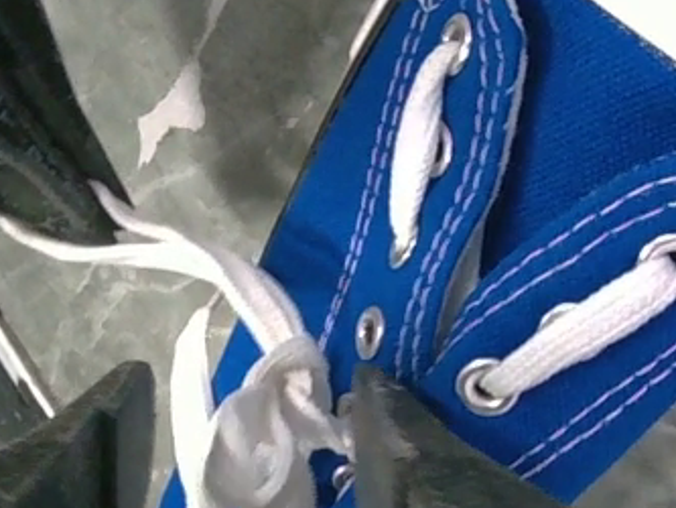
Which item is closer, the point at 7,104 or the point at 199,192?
the point at 7,104

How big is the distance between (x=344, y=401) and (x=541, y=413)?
37 mm

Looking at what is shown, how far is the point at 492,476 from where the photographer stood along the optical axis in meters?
0.095

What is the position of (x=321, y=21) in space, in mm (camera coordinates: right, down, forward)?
(-4, -53, 203)

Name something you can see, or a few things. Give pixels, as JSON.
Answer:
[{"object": "bunched lace knot", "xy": [273, 421]}]

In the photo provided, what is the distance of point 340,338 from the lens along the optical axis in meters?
0.161

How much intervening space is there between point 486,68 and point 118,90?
5.75 inches

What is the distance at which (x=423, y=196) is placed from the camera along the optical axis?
0.480 ft

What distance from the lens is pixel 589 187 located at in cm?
12.7

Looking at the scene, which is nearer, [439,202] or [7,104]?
[439,202]

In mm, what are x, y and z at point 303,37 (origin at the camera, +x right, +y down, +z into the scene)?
(-8, -51, 207)

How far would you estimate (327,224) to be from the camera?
0.555ft

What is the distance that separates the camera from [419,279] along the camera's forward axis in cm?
14.3

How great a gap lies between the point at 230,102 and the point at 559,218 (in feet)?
0.401

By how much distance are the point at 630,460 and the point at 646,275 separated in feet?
0.241

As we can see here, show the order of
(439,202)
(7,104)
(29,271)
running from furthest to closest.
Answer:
(29,271) → (7,104) → (439,202)

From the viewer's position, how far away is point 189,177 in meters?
0.241

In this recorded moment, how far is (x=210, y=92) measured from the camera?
23.0 centimetres
